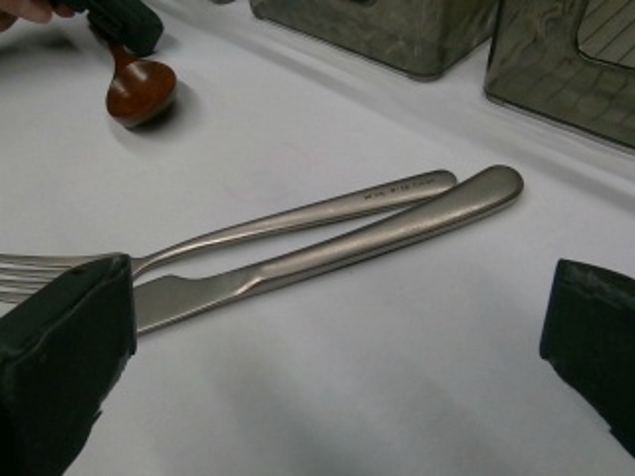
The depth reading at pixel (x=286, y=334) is 14 cm.
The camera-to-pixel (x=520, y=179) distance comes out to 16 cm.
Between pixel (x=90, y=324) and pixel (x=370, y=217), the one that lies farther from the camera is pixel (x=370, y=217).
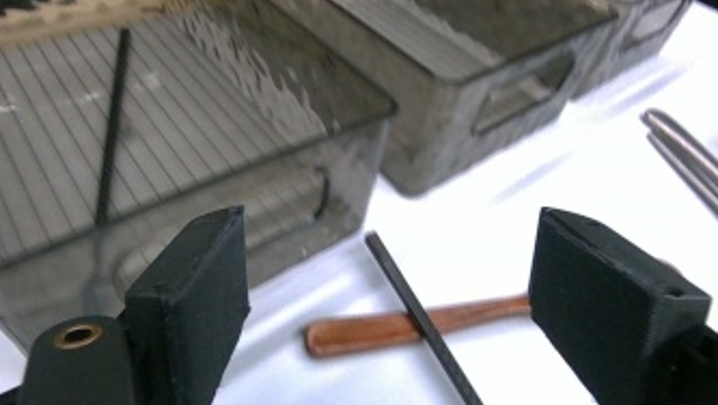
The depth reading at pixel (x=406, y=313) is 21 cm.
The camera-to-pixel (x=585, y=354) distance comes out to 8 cm.
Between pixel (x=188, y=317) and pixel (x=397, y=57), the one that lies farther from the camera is pixel (x=397, y=57).
